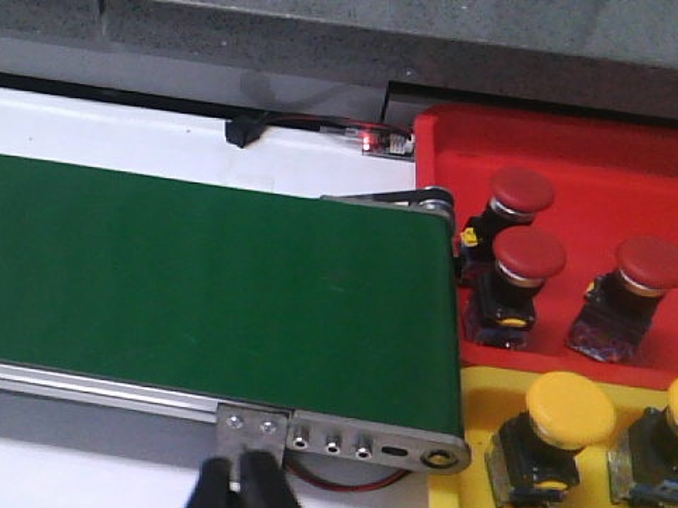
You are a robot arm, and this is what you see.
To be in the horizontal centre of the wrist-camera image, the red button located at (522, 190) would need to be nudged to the left.
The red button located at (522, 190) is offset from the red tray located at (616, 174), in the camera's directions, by 12.6 centimeters to the left, 3.7 centimeters down and 13.2 centimeters back.
